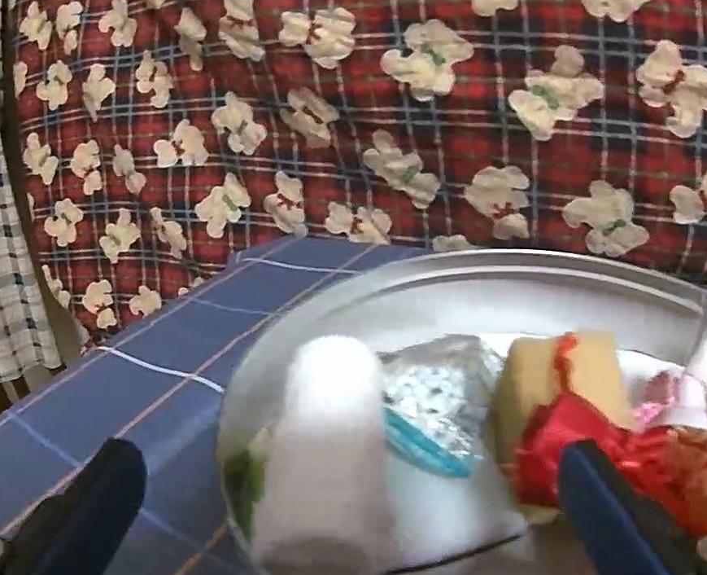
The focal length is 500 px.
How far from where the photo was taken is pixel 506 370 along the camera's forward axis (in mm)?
177

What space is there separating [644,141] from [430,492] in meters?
0.327

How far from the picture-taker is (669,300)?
25.2 centimetres

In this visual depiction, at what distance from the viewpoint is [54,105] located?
60.4cm

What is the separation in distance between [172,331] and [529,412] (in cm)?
28.2

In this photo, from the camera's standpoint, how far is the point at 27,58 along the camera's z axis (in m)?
0.584

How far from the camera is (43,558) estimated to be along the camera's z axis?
61 millimetres

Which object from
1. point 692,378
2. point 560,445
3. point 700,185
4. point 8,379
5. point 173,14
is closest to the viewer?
point 560,445

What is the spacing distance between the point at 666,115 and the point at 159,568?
0.440 meters

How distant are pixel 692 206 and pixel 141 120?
0.622 meters

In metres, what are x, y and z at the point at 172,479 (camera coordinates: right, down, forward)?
(-0.089, 0.094, 0.220)

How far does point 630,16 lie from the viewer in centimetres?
29.4

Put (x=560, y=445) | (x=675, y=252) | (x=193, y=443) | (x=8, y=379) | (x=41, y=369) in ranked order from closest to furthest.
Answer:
(x=560, y=445)
(x=193, y=443)
(x=675, y=252)
(x=8, y=379)
(x=41, y=369)

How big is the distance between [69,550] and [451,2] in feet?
1.366

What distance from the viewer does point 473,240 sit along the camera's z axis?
46.8cm

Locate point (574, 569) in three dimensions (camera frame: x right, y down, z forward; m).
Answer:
(0.083, 0.104, 0.150)

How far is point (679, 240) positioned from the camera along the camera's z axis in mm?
362

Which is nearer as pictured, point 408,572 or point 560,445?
point 560,445

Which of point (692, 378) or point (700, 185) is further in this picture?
point (700, 185)

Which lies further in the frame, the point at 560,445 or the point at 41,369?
the point at 41,369

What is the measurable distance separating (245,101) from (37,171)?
39.2cm

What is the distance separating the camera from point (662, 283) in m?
0.254

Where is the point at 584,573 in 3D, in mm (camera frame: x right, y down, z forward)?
(86, 105, 148)
